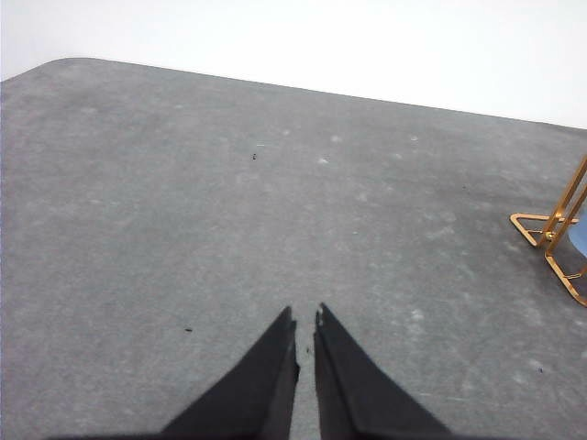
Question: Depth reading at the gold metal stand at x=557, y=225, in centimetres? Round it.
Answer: 41

